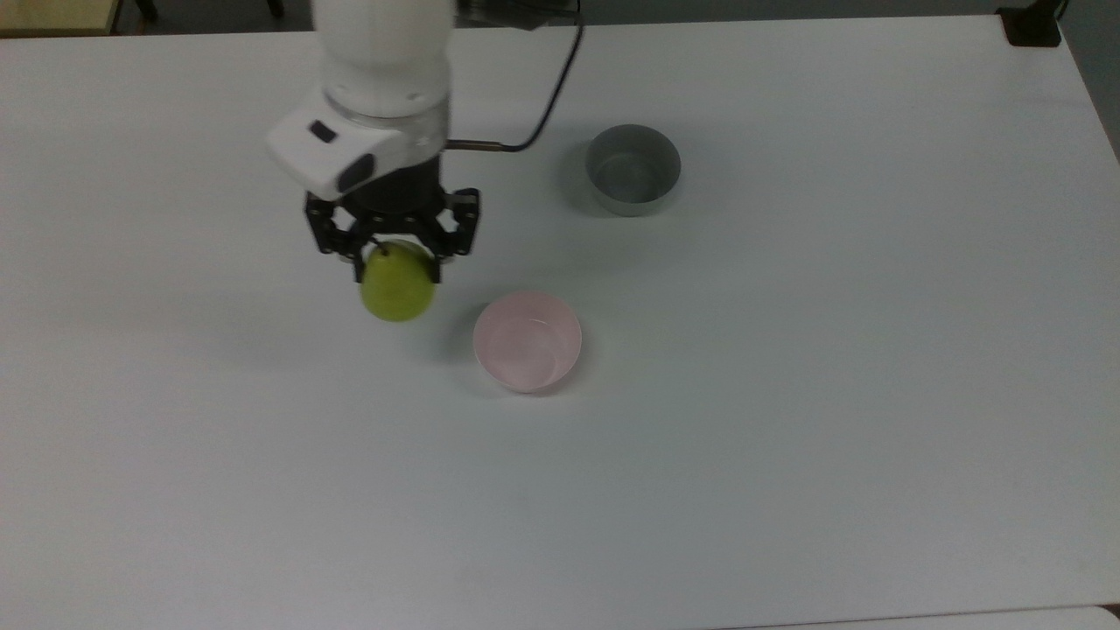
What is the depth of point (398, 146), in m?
0.535
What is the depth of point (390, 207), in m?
0.597
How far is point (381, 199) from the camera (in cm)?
58.9
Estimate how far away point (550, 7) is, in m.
0.548
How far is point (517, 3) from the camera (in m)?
0.538
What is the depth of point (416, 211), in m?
0.640
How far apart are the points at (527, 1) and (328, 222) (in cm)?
24.7
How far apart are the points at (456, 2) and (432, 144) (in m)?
0.099
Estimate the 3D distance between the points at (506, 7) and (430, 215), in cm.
18.2
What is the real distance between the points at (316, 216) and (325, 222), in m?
0.010
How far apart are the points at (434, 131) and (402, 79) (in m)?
0.057
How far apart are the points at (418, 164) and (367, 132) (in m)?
0.062
